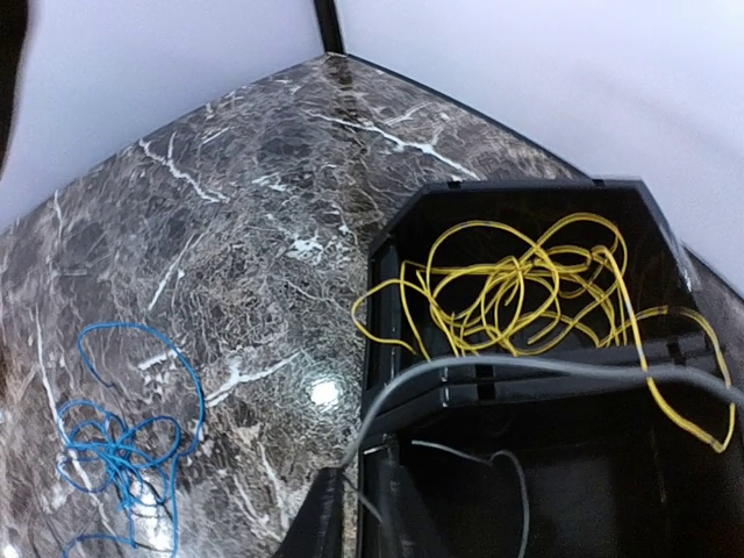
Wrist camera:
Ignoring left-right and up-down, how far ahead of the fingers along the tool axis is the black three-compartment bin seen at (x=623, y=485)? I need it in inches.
1.5 in or so.
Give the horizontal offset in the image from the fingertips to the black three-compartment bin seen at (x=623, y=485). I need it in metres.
I'd say 0.143 m right.
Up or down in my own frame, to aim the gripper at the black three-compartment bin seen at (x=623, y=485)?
It's down in the gripper's frame.
